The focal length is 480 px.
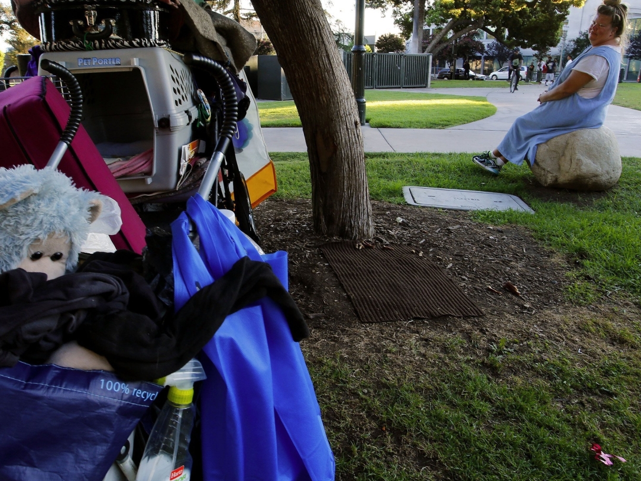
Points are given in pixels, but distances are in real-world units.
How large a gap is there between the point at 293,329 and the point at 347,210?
2.26m

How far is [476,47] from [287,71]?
49.9 metres

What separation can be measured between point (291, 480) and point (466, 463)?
2.69 feet

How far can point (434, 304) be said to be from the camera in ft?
9.51

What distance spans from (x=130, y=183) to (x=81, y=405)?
209cm

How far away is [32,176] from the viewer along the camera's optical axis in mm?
1163

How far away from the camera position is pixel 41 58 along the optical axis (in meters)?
2.32

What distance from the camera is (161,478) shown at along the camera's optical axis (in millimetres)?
1138

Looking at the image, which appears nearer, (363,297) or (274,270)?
(274,270)

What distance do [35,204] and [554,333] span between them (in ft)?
8.37

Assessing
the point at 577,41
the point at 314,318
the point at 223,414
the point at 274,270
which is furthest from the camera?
the point at 577,41

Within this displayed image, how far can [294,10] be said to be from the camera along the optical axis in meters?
3.00

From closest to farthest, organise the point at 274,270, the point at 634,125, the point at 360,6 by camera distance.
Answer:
the point at 274,270 → the point at 360,6 → the point at 634,125

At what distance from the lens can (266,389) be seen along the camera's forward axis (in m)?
1.23

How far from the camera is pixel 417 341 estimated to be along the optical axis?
8.40 ft

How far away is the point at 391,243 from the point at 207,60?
2.16 meters

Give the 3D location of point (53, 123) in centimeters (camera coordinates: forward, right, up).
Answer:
(208, -121, 53)

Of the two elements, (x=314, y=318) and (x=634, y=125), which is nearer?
(x=314, y=318)

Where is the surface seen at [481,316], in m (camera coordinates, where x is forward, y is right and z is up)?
(2.83, 0.90, -0.42)

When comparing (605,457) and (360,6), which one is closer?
(605,457)

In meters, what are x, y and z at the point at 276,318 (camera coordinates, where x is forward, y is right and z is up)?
(1.34, -0.12, -0.21)

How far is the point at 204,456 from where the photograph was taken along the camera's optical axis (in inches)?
48.5

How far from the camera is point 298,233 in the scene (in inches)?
149
